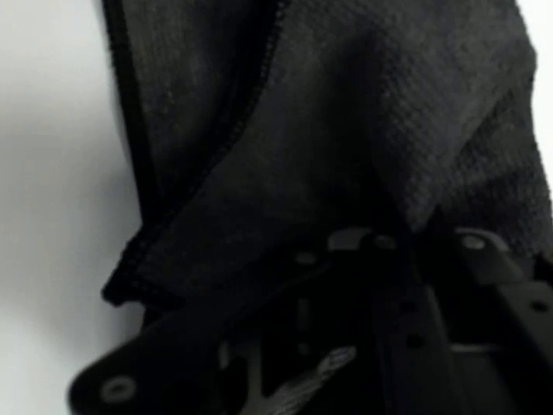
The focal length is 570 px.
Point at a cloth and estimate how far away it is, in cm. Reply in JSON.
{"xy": [321, 43], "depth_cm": 14.5}
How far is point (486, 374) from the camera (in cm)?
9.0
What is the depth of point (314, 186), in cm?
15.8
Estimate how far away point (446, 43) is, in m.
0.137
